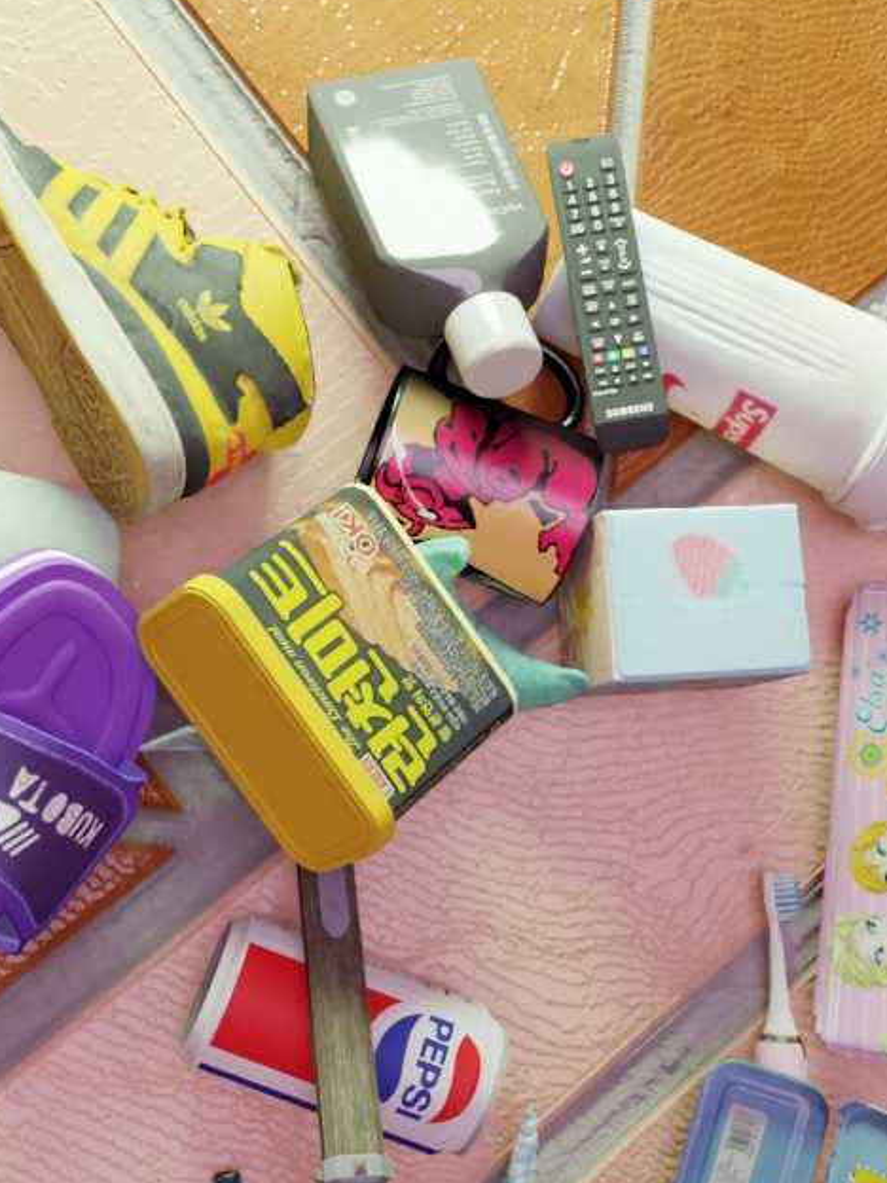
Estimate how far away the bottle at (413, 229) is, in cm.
78.8
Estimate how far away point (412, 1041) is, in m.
0.73
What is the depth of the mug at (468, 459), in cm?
80.1
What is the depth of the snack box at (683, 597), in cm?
80.5
